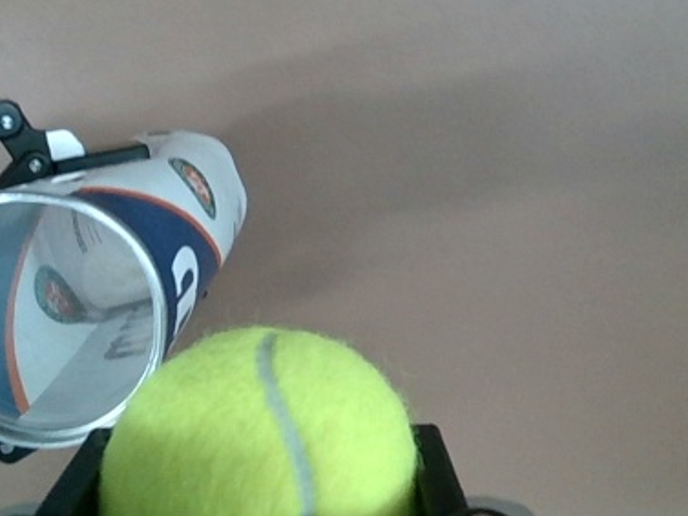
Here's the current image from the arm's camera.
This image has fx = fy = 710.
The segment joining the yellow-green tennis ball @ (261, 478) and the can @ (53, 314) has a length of 17.4cm.
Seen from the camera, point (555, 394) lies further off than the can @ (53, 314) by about 22.6cm.
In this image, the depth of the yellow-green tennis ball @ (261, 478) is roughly 12.5cm.
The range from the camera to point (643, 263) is 46.3cm.
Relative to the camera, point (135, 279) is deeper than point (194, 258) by 4.2cm.
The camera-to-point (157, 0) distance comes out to 41.5cm.
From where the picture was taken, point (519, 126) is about 43.6cm away.
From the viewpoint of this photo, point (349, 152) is 44.3cm away.
